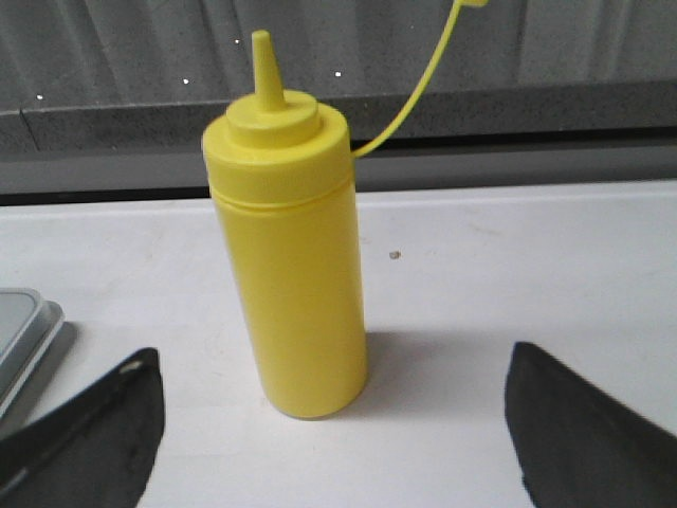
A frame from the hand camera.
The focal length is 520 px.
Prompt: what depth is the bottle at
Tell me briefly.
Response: The camera depth at the bottle is 192 mm.

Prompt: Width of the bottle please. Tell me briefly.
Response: Edge to edge, the bottle spans 57 mm.

